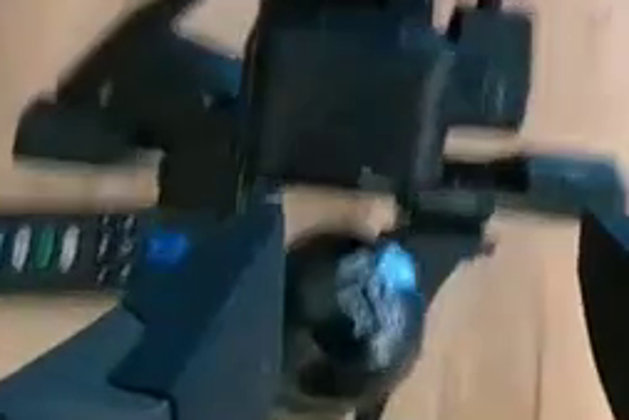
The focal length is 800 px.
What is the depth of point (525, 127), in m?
0.42
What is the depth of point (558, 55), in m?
0.44
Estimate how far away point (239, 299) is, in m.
0.08
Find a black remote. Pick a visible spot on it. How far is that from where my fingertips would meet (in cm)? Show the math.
Where the fingertips would meet: at (453, 241), depth ≈ 10.9 cm
Black remote: at (31, 252), depth ≈ 34.8 cm
Forward = object depth − fingertip depth = 34.8 − 10.9 = 23.9 cm
Right of the fingertips ≈ -16.1 cm
Down from the fingertips ≈ 4.6 cm
Straight-line distance = √(forward² + right² + down²) = √(23.9² + (-16.1)² + 4.6²) = 29.2 cm
